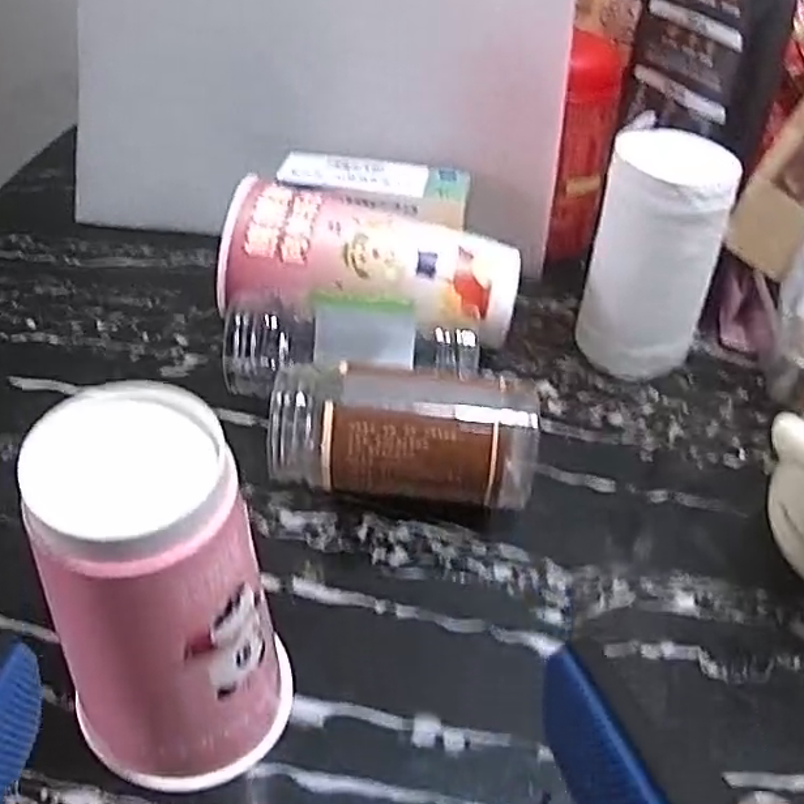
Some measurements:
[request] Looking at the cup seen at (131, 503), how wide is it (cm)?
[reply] 6.4
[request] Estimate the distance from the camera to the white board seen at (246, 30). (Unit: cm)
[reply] 49.1
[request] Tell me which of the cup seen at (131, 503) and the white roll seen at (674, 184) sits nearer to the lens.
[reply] cup
